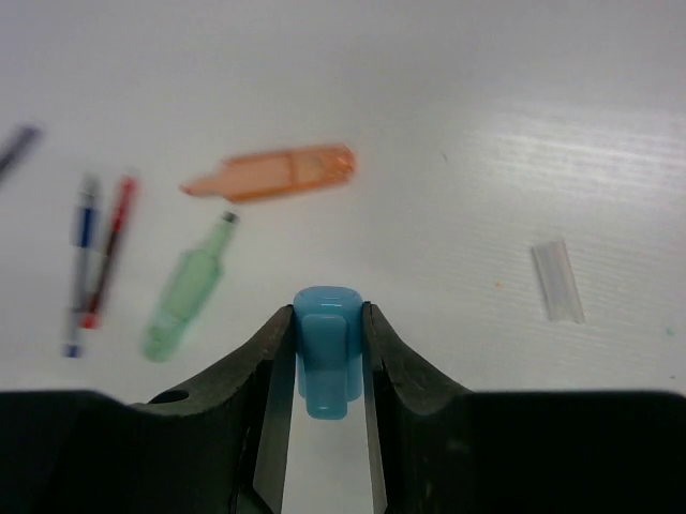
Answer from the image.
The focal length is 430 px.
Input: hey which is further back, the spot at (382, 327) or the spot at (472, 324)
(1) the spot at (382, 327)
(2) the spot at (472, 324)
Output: (2)
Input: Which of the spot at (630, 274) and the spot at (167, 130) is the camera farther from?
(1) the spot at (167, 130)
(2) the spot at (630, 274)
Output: (1)
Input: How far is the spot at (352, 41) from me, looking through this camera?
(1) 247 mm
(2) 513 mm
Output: (1)
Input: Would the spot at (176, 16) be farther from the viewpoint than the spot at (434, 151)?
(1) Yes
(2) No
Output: (1)
